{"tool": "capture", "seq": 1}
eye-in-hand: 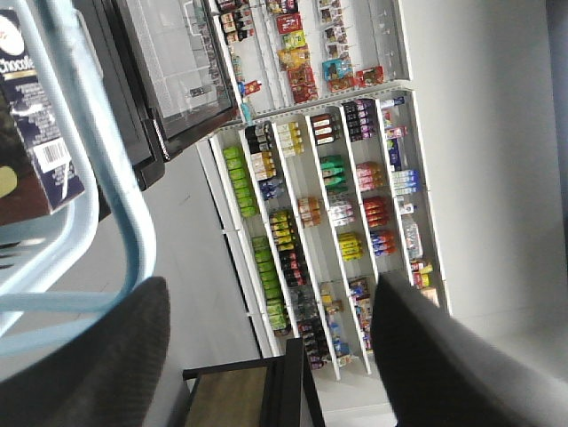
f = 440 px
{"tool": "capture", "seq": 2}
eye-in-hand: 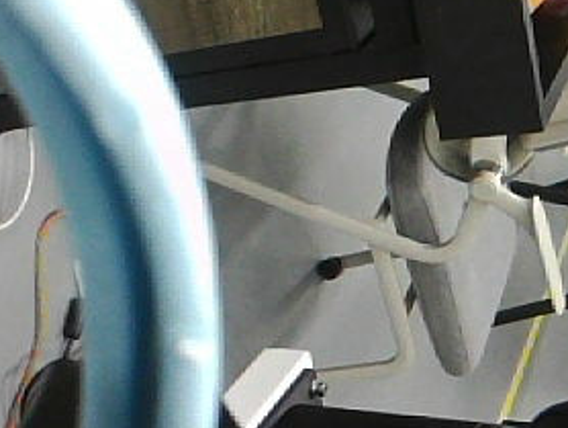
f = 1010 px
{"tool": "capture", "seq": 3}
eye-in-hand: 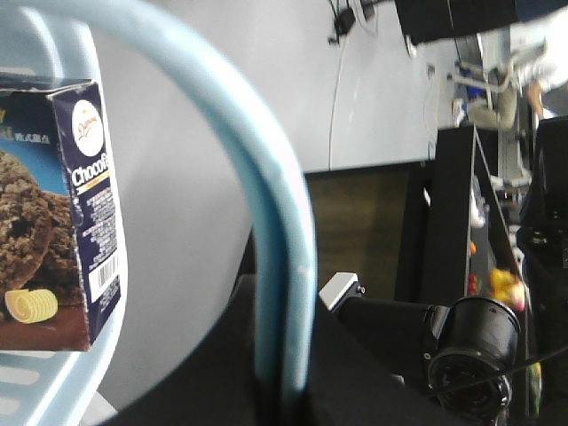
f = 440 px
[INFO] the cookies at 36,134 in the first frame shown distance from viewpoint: 25.9 cm
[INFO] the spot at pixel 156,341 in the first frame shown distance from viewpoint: 10.3 cm
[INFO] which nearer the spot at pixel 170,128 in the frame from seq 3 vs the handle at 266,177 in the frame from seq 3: the handle at 266,177 in the frame from seq 3
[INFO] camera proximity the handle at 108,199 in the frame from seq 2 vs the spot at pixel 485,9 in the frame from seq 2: the handle at 108,199 in the frame from seq 2
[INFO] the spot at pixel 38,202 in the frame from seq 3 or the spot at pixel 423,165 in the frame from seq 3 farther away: the spot at pixel 423,165 in the frame from seq 3
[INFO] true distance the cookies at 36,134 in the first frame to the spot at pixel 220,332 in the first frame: 344.1 cm
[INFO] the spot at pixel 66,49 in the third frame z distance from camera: 22.6 cm
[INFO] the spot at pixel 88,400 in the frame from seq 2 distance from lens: 8.4 cm
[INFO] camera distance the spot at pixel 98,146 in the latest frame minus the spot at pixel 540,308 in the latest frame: -12.2 cm
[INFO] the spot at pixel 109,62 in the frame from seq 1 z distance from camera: 77.1 cm
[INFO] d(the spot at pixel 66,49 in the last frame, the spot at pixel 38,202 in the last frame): 8.5 cm
